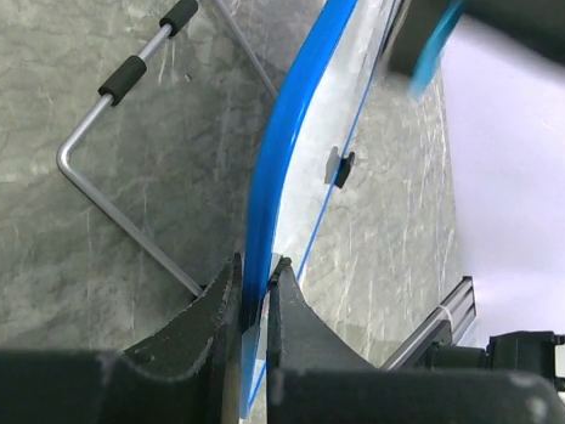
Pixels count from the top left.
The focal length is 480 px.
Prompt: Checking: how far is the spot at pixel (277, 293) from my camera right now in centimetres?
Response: 11.4

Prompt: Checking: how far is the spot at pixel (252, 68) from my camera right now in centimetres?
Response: 31.7

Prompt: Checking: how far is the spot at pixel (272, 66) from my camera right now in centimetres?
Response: 33.9

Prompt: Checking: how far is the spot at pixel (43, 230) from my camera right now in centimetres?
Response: 18.9

